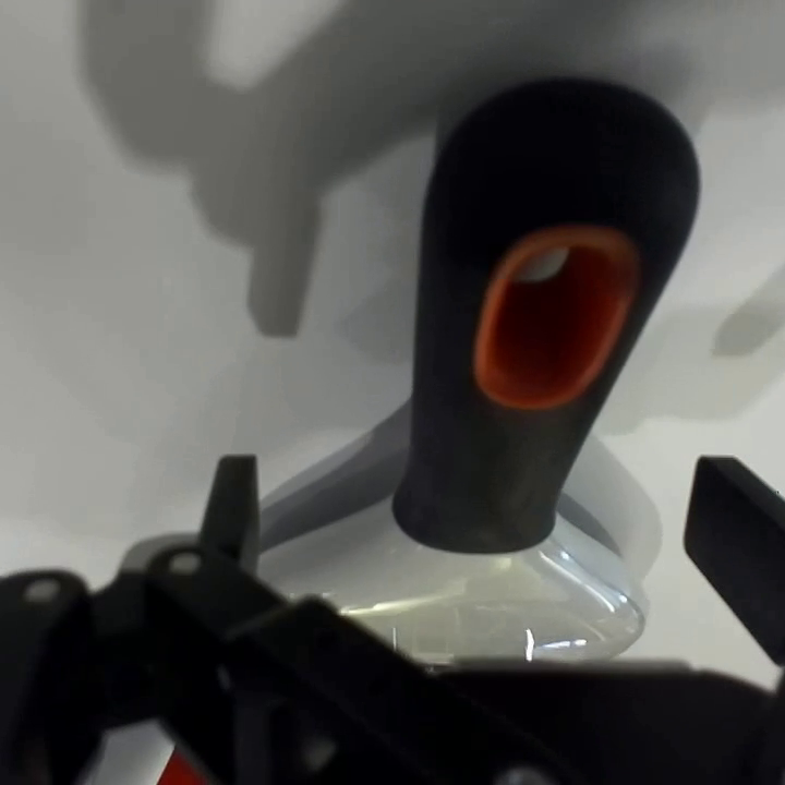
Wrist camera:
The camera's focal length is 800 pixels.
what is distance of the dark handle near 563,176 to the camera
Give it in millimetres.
~104 mm.
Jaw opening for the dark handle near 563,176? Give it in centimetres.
~3.5 cm.
